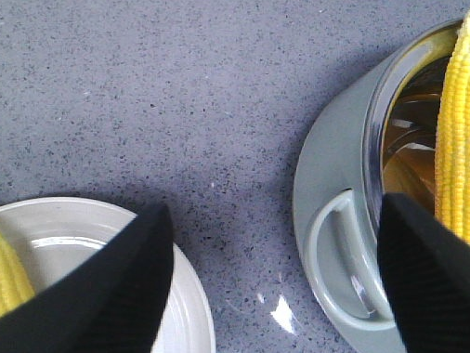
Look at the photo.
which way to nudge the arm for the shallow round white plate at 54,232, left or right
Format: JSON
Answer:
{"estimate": "left"}
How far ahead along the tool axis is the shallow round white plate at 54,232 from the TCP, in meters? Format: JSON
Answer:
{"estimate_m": 0.153}
